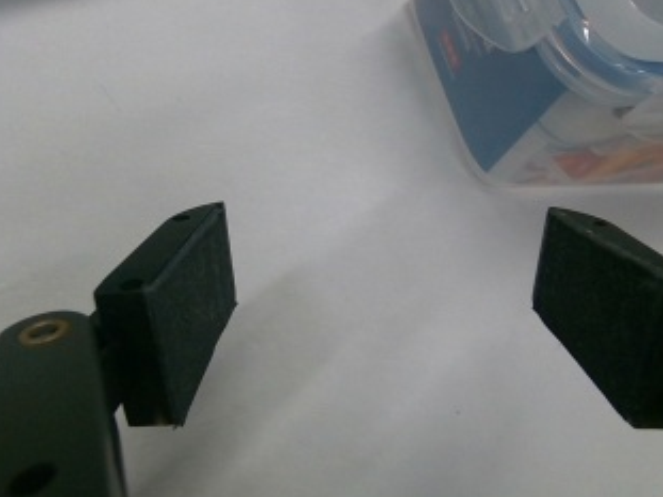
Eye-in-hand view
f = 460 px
What distance is the spot at (470, 468) from the camera at? Reply in plain English.
Answer: It's about 132 millimeters away.
For this image, is the camera closer to the spot at (133, 391) or not, when compared with the spot at (508, 463)?
Answer: Yes
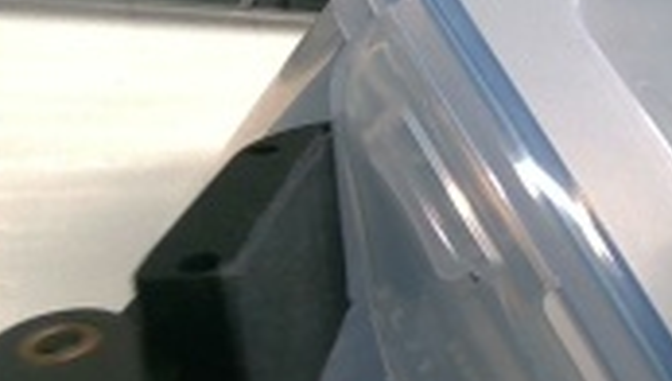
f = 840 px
What distance is the spot at (565, 207) from the camera at? Reply in plain English.
Answer: It's about 97 millimeters away.
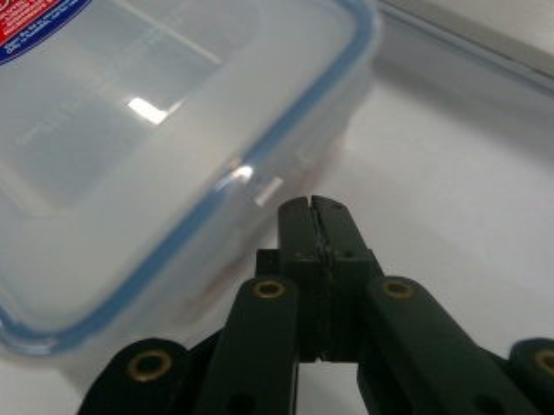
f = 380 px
What distance is the spot at (537, 95) from the camera at? Reply in plain English.
Answer: It's about 167 millimeters away.
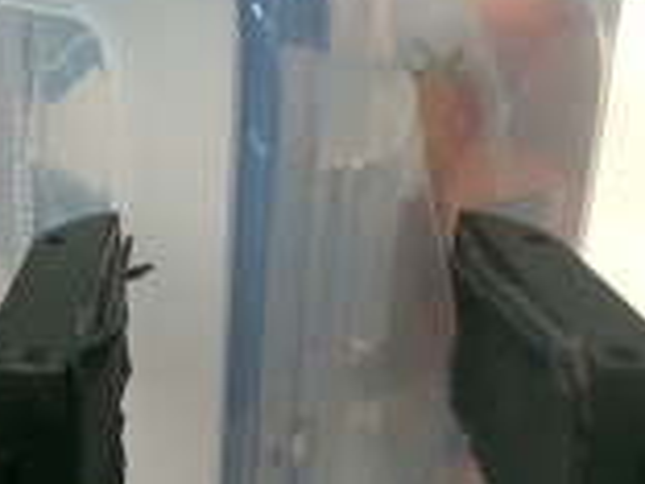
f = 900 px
What distance is the spot at (398, 279) from the camera at? Reply in plain English.
Answer: It's about 97 millimeters away.
